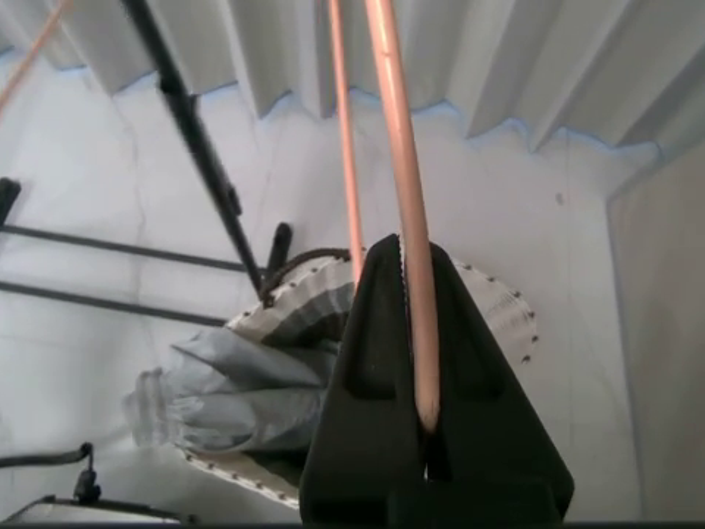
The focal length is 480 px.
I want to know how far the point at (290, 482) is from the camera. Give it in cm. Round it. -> 72 cm.
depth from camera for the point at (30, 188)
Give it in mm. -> 1240 mm.
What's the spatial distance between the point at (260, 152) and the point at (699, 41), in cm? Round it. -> 106 cm.
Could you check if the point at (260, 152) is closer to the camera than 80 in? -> Yes.
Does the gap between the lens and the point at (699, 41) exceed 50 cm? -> Yes.
